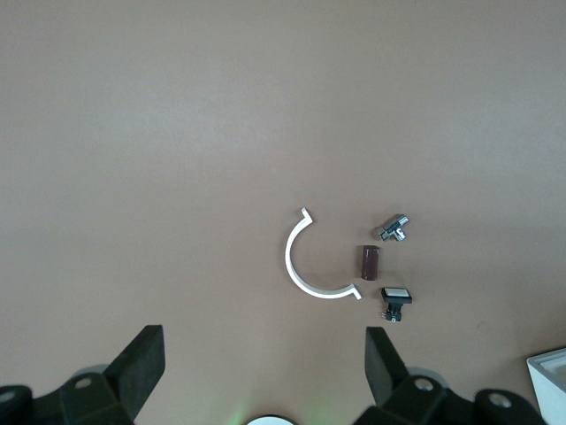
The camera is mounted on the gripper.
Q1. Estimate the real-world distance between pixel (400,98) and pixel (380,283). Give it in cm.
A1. 34.4 cm

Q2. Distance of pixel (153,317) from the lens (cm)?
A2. 69.9 cm

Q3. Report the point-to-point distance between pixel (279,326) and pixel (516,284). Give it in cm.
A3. 46.4 cm

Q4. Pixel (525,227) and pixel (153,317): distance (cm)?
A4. 74.4 cm

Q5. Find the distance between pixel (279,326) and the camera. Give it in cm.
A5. 68.7 cm

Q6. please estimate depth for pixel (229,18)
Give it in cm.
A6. 60.1 cm

